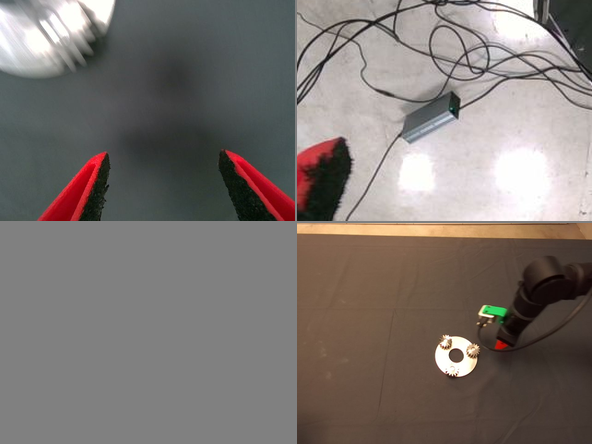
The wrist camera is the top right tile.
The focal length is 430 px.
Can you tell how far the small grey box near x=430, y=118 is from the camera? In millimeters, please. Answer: 1375 millimeters
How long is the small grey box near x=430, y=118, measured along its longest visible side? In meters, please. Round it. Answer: 0.22 meters
